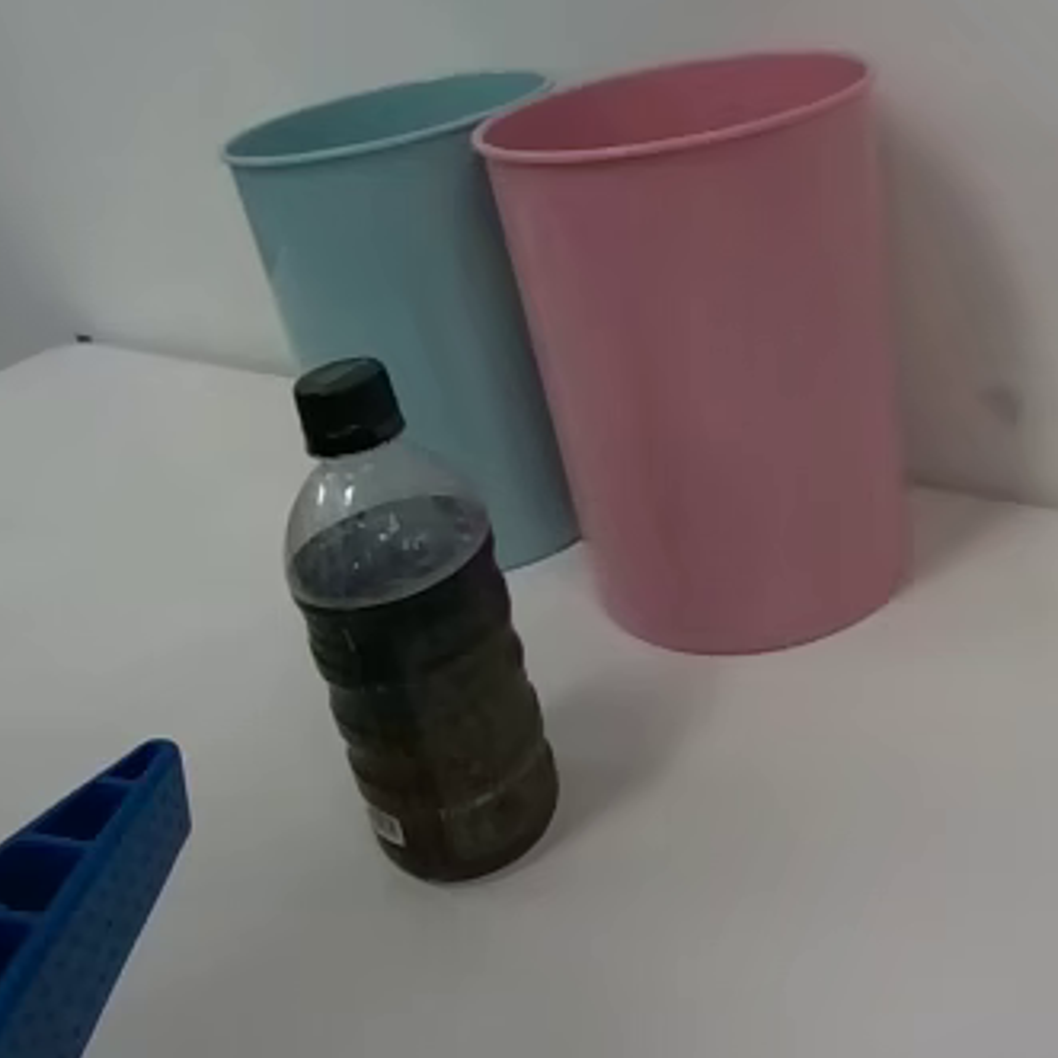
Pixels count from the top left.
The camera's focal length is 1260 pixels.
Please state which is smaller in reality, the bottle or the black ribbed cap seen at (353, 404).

The black ribbed cap

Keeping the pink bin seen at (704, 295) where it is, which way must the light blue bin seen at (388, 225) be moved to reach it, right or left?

Right

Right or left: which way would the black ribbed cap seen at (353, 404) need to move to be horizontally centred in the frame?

Right

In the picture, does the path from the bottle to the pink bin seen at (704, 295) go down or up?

Up

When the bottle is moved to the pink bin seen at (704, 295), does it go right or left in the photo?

Right

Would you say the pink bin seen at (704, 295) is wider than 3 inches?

Yes

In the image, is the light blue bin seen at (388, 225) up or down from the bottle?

Up

